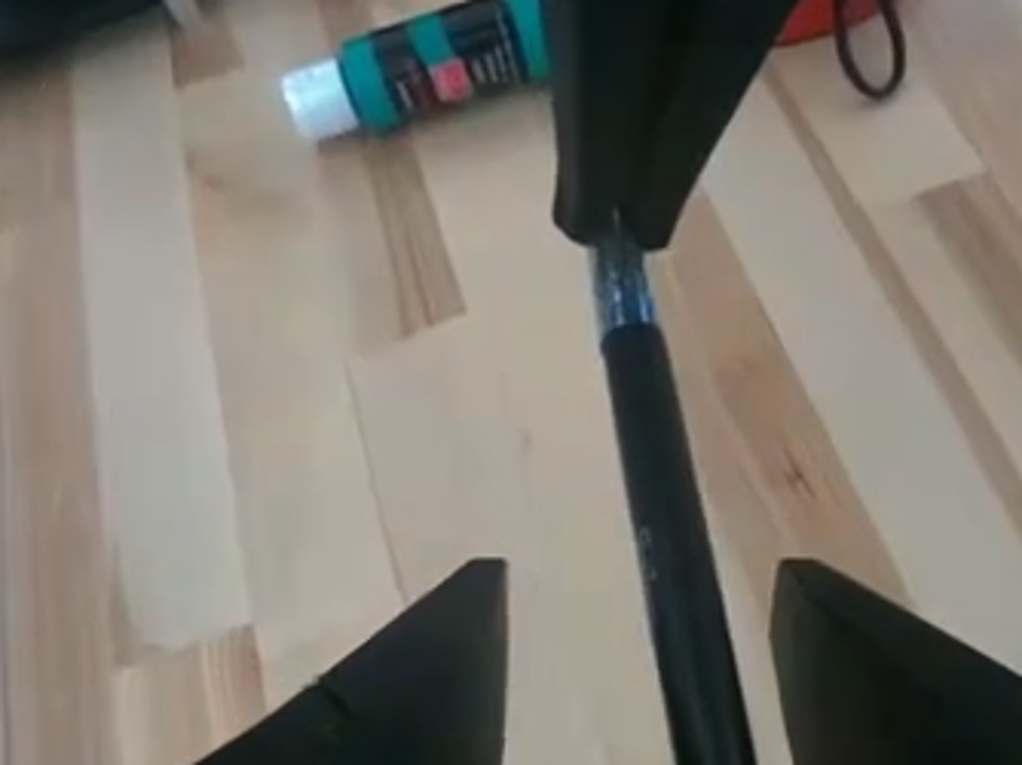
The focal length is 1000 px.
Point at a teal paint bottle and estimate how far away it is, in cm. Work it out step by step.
Pixel: (463, 53)
Endpoints: (403, 24), (431, 111)
Apparent size = sqrt((431 - 403)^2 + (111 - 24)^2) = 91 px
Actual size ≈ 3.2 cm
Distance from the camera = focal length * actual size / apparent size = 1000 * 3.2 / 91 = 35.2 cm
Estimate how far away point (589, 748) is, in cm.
26.2
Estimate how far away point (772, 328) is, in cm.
31.3
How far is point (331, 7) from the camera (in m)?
0.42
